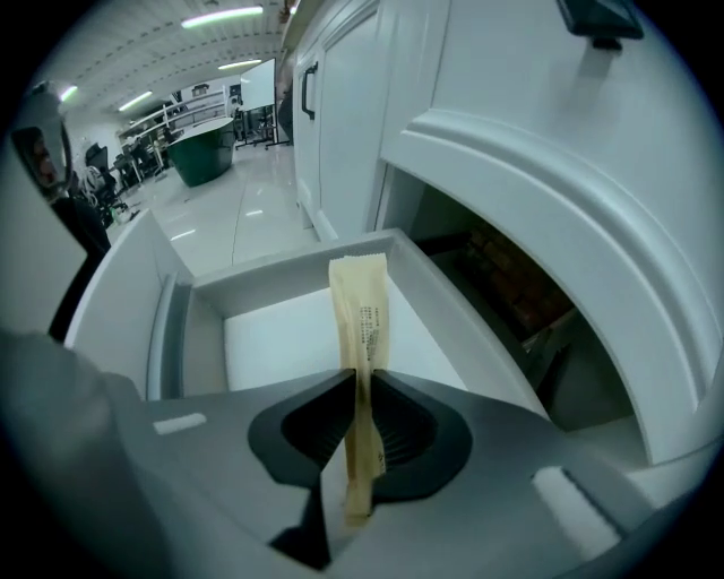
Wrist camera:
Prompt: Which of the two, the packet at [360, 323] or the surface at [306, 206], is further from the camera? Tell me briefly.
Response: Probably the surface at [306, 206].

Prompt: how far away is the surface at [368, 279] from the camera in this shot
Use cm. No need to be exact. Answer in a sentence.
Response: It's about 12 centimetres away.

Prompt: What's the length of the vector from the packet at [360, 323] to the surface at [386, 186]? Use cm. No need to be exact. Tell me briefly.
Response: approx 14 centimetres

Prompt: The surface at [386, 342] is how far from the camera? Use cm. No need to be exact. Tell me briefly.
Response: 11 centimetres.

